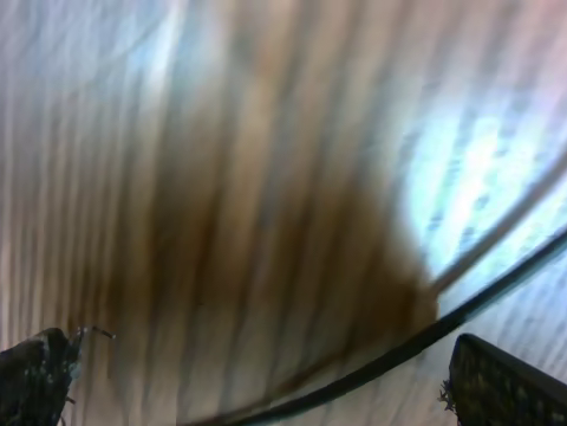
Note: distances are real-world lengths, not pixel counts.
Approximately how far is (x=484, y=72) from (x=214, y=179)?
6.4 cm

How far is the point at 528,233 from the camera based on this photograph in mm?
98

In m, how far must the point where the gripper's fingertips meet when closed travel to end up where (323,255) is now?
0.028

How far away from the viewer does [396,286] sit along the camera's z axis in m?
0.101

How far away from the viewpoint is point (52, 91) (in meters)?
0.081

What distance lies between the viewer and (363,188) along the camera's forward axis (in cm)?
9.2

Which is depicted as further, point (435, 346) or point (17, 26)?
point (435, 346)

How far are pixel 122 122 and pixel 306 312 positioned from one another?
6.6 centimetres

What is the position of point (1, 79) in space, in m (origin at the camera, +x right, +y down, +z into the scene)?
(-0.061, -0.029, 0.079)

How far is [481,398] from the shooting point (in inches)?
3.38

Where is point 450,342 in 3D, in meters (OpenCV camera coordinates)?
(0.046, 0.036, 0.108)

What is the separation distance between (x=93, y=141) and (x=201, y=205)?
2.8 cm

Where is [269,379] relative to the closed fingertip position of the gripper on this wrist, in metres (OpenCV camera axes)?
(0.000, 0.013, 0.014)

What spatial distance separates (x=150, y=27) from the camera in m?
0.078

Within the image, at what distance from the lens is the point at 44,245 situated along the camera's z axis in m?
0.093

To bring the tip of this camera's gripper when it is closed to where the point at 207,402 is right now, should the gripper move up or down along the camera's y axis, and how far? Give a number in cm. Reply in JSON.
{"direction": "down", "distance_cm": 2.1}

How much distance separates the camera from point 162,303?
9.9 cm

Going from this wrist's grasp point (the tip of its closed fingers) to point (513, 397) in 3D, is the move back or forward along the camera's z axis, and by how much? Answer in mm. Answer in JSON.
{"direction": "back", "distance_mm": 20}

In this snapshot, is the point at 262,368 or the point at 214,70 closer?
the point at 214,70

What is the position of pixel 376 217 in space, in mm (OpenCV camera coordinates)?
(22, 1, 94)

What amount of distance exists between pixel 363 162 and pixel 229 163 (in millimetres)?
31

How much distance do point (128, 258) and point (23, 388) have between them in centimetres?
3.4

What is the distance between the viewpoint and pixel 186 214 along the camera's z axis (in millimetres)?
92

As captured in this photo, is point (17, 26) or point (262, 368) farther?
point (262, 368)
